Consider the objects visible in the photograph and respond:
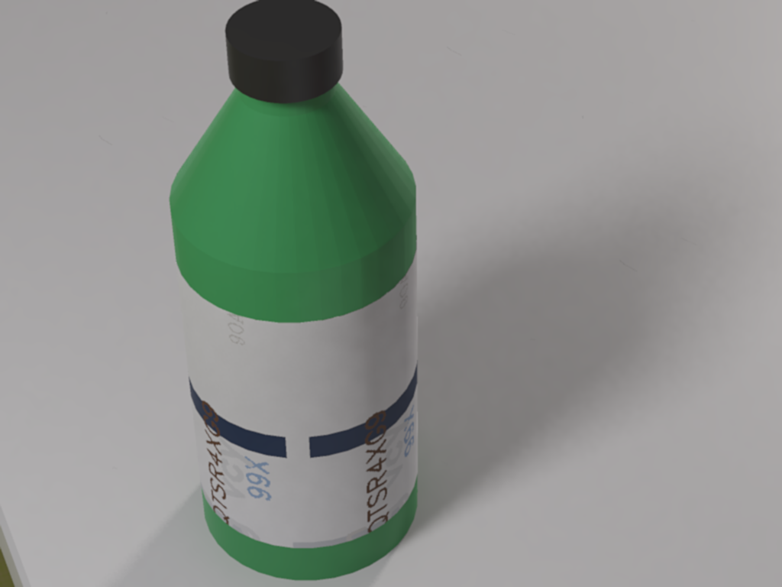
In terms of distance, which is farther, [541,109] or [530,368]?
[541,109]

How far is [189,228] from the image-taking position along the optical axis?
51.4cm

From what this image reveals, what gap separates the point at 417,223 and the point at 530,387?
0.095 meters

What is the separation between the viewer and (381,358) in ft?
1.762

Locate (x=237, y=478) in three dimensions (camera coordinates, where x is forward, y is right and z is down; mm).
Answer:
(564, -45, 54)

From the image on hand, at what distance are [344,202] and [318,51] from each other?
0.042 metres

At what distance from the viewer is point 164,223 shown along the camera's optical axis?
71.5 cm

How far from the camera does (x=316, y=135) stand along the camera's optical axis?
499 mm

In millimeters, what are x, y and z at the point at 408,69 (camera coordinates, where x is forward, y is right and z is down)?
(789, 7, -92)

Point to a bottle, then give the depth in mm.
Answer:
[298, 306], 512 mm

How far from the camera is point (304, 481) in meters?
0.556

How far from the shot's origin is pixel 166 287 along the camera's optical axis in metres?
0.688

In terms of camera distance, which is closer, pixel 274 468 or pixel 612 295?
pixel 274 468

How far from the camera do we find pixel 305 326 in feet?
1.694

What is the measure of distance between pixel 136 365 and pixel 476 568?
5.72 inches

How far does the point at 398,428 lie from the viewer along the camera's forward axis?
0.563m

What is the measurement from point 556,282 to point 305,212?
0.668 ft

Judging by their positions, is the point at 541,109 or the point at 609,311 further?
the point at 541,109
